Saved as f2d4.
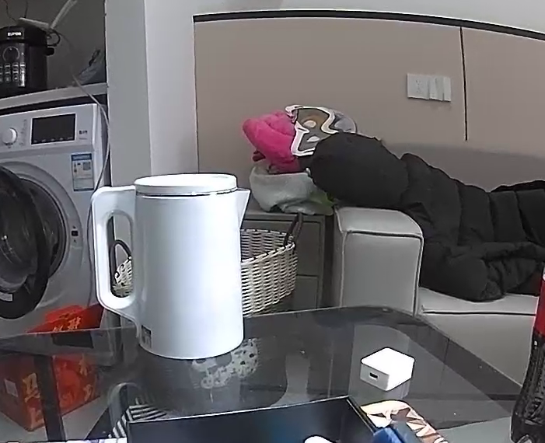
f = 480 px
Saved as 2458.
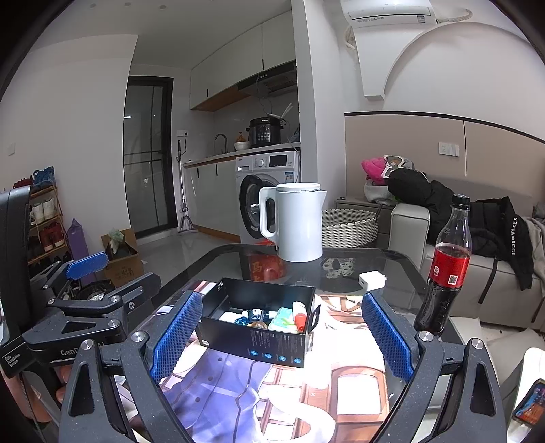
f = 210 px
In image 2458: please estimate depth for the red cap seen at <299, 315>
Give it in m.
Roughly 0.30 m.

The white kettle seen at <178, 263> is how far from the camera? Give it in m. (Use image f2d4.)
Depth: 0.57 m.

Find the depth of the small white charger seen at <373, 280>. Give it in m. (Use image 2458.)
0.45 m from the camera.

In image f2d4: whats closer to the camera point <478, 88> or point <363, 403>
Point <363, 403>, by the look of it.

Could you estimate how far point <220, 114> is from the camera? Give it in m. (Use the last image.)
Estimated at 2.45 m.

